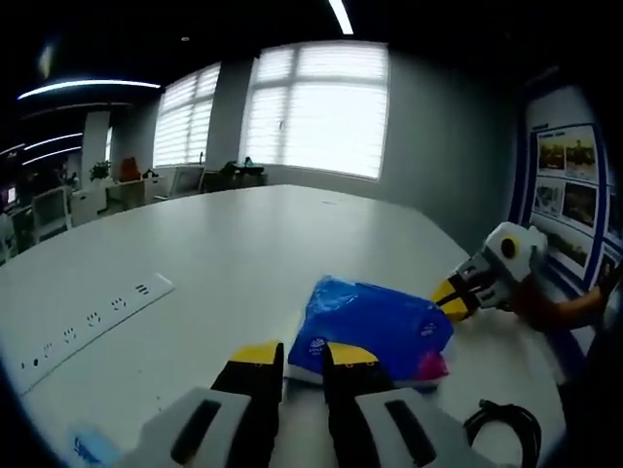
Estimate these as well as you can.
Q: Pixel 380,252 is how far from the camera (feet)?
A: Approximately 1.5 feet
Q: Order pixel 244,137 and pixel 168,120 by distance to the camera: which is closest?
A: Pixel 244,137
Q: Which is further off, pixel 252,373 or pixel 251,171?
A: Pixel 251,171
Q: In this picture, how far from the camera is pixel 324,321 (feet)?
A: Approximately 0.4 feet
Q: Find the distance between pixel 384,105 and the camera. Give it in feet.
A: Approximately 5.5 feet
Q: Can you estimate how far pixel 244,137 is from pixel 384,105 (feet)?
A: Approximately 5.9 feet
